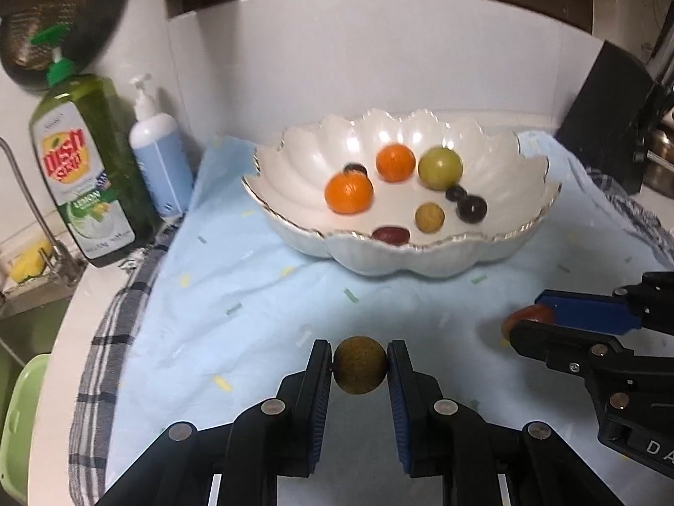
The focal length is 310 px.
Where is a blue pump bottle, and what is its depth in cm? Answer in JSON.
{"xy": [159, 159], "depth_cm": 27.1}
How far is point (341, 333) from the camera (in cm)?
20.5
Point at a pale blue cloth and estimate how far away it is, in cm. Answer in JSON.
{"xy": [241, 310], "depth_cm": 22.0}
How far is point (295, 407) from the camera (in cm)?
8.1
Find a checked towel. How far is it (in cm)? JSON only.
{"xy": [109, 330], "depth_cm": 20.6}
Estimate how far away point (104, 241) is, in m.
0.264
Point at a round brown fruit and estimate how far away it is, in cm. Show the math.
Pixel: (360, 365)
Edge pixels: (359, 335), (359, 395)
Span in the image = 395 - 335 = 60 px
True span ≈ 2.3 cm
Distance from the camera = focal length * true span / span in the image = 310 * 2.3 / 60 = 11.9 cm
